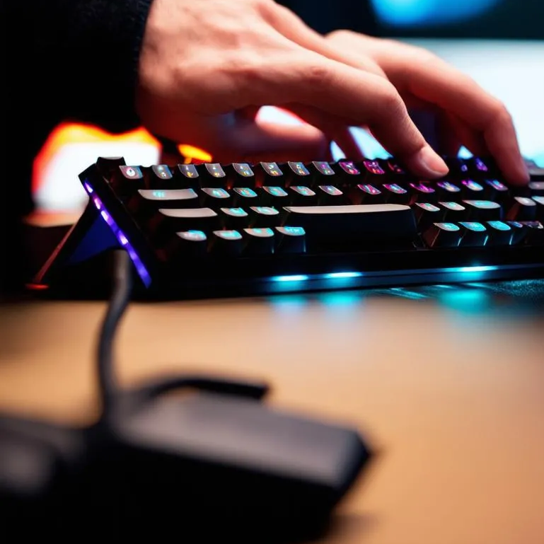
Q: How far is the keycap @ (354, 223) from where the picture was taken? In cm, please. A rough figure will do. Reply in plain English.
A: Approximately 78 centimetres.
